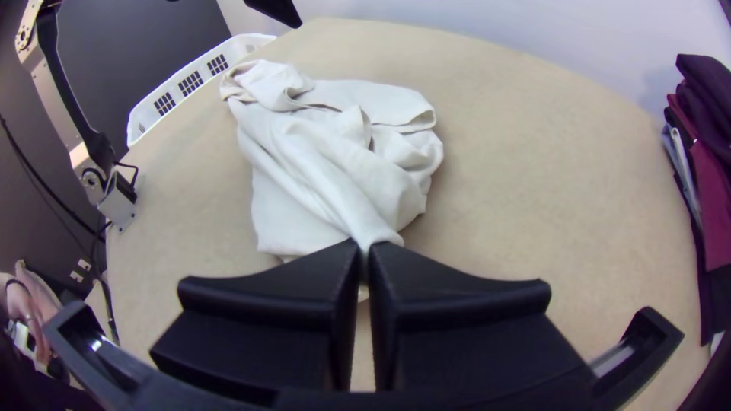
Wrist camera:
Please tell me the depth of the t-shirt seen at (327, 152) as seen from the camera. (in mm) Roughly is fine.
171 millimeters
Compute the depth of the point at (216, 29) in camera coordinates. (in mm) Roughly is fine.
1202 millimeters
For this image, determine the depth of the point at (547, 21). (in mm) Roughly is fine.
334 millimeters
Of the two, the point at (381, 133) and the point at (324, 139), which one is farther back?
the point at (381, 133)
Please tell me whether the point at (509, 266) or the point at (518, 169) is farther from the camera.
the point at (518, 169)
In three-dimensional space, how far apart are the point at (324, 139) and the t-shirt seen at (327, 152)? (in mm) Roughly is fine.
11 millimeters
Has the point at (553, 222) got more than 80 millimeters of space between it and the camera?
yes
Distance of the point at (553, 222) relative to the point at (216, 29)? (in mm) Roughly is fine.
1731 millimeters
